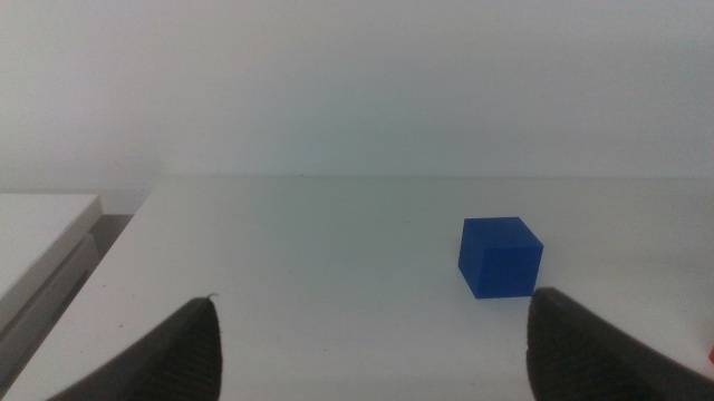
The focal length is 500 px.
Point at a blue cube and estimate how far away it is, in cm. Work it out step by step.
Position in the image: (502, 248)
Opposite edges: (460, 257), (540, 257)
Size in pixels = 540 − 460 = 80 px
True size ≈ 6.8 cm
Distance from the camera = focal length × true size / size in pixels = 500 × 6.8 / 80 = 42.5 cm
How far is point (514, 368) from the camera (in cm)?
36.3
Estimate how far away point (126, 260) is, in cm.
46.9
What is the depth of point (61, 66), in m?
0.570
